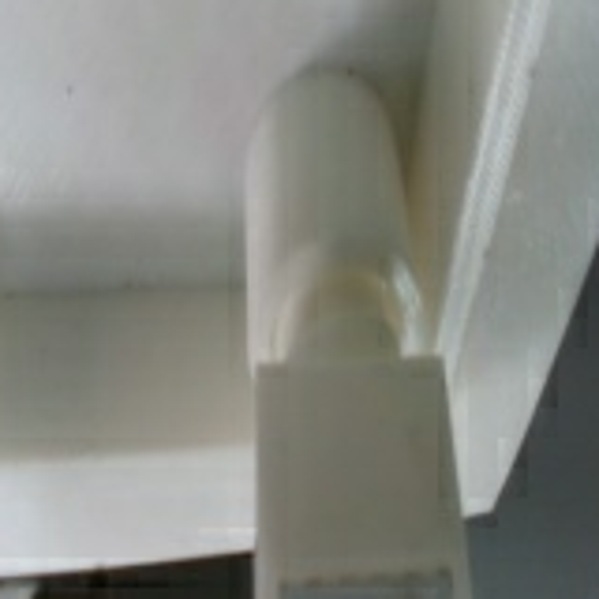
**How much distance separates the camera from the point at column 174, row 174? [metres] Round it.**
0.12 metres

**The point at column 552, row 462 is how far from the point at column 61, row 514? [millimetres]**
149 millimetres

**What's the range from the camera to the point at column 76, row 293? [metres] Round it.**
0.13 metres

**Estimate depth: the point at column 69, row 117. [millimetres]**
114 millimetres

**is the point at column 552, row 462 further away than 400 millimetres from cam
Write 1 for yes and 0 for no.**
0

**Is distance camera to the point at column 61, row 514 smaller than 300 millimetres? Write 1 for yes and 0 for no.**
1

